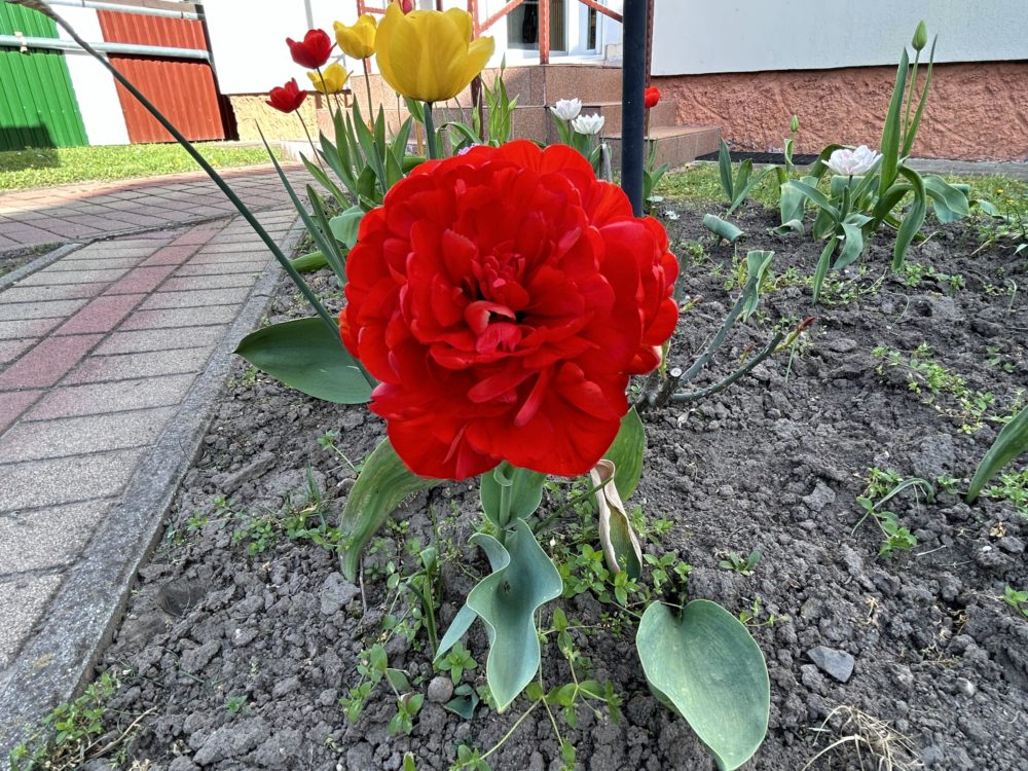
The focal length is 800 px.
Say the depth of the gray paving slab located at (111, 397).
Options: 205.5 centimetres | 133.6 centimetres | 86.9 centimetres
-> 86.9 centimetres
What is the longest measurement of the gray paving slab located at (111, 397)?
Options: 39.8 centimetres | 9.1 centimetres | 19.0 centimetres | 4.3 centimetres
-> 19.0 centimetres
